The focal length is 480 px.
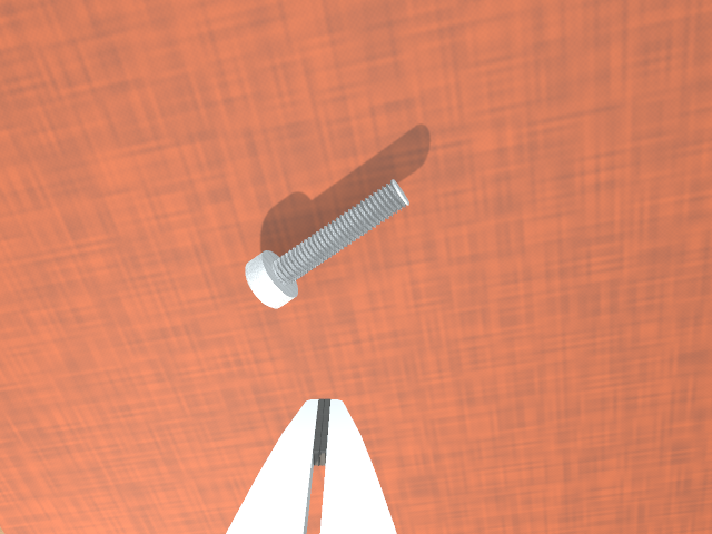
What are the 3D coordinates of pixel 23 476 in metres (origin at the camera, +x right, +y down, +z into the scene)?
(-0.240, 0.151, 0.348)

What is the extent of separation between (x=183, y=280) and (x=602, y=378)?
10.44 inches

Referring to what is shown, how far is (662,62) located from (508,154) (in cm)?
8.1

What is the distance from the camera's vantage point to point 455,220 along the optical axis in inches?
10.44

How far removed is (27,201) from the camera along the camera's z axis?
0.873ft

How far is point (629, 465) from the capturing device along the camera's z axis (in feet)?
1.09

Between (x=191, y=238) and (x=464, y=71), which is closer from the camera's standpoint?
(x=464, y=71)

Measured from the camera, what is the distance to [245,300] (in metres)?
0.29

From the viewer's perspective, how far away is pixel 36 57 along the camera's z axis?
9.31 inches

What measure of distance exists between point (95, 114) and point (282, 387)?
190mm

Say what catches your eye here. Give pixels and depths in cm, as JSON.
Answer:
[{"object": "bolt", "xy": [319, 247], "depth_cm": 25.1}]

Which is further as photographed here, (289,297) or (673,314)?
(673,314)

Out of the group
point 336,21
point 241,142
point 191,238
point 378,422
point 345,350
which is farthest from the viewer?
point 378,422

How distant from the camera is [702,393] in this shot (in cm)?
30.7

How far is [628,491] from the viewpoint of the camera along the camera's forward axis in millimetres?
341

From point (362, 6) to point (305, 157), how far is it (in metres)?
0.08

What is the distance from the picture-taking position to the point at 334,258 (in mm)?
276

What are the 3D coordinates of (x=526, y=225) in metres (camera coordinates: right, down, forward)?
(0.094, -0.023, 0.265)
